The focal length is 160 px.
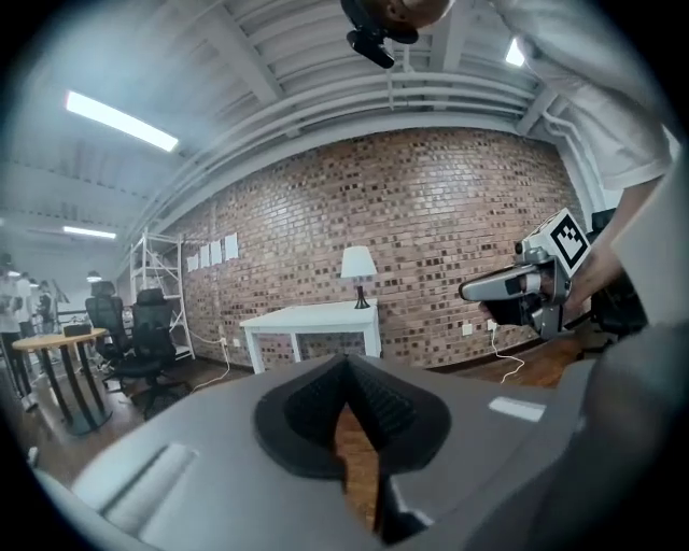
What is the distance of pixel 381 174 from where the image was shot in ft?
4.369

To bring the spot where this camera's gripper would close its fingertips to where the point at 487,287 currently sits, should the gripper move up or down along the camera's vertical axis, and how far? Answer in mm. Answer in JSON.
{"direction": "up", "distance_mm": 37}

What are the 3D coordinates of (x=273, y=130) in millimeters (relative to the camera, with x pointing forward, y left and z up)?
(1312, 742, 1544)

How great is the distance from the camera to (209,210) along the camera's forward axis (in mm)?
1800

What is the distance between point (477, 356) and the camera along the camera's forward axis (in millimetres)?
1118

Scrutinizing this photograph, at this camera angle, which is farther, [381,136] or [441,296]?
[381,136]

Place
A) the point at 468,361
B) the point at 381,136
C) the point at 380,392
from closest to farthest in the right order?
the point at 380,392 → the point at 468,361 → the point at 381,136

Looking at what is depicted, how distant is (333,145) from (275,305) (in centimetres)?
176.0

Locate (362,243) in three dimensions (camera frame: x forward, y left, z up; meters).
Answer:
(1.358, -0.160, 0.265)

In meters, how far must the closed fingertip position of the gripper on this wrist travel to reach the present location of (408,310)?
1.296

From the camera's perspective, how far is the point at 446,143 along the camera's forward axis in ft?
3.937

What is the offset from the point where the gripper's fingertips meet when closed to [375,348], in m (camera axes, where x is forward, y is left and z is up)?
(0.619, -0.144, -0.298)

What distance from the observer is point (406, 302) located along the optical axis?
127.3 centimetres

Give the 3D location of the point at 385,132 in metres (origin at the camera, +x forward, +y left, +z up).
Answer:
(1.327, -0.437, 1.467)

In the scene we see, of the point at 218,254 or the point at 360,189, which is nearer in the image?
the point at 360,189

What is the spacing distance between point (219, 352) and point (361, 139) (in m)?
3.064

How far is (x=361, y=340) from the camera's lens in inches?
52.89

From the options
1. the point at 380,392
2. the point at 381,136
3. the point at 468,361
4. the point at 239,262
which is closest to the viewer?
the point at 380,392

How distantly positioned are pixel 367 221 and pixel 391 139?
3.092 ft

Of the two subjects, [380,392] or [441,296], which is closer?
[380,392]

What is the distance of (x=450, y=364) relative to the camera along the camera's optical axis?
1171 mm

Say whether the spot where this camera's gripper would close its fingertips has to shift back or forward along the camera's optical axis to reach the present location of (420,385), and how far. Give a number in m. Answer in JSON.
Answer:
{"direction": "back", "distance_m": 0.049}

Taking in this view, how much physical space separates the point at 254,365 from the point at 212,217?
6.573ft

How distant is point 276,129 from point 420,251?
1917 millimetres

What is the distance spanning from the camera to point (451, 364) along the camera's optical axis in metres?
1.166

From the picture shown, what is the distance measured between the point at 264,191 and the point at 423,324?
2.089 m

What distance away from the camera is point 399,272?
1.290 metres
